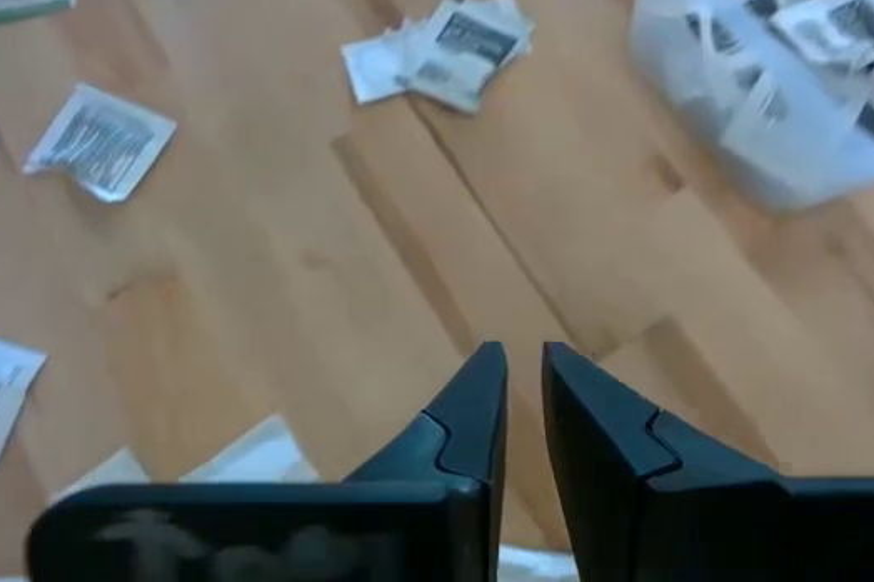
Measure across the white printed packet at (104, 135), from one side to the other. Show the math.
True size ≈ 4.7 cm
Edge pixels: (83, 187), (120, 99)
Size in the image = √((120 − 83)² + (187 − 99)²) = 95 px
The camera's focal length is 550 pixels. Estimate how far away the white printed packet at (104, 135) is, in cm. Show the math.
Distance from the camera = focal length × true size ÷ size in the image = 550 × 4.7 ÷ 95 = 27.2 cm
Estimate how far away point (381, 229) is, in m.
0.250
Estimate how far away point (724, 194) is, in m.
0.253
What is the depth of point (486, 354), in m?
0.099
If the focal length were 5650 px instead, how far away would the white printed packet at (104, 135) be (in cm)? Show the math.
Distance from the camera = focal length × true size ÷ size in the image = 5650 × 4.7 ÷ 95 = 279.5 cm
